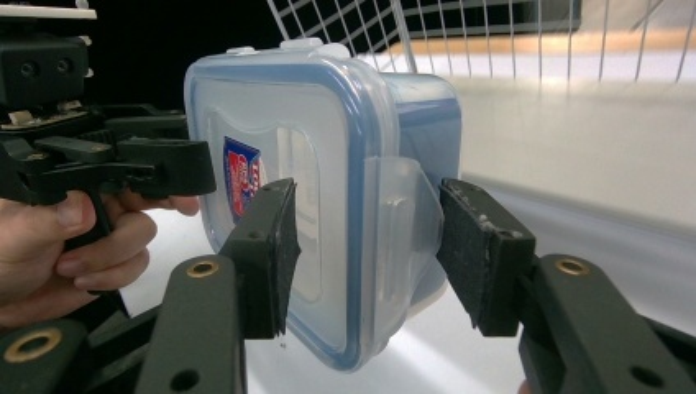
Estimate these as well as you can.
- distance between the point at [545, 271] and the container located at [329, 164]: 5.4 cm
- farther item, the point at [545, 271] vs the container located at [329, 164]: the container located at [329, 164]
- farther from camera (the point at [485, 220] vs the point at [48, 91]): the point at [48, 91]
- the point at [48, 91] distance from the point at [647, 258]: 33.4 cm
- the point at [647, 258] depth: 19.6 cm
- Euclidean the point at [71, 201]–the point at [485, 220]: 17.5 cm
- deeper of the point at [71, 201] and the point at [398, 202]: the point at [71, 201]
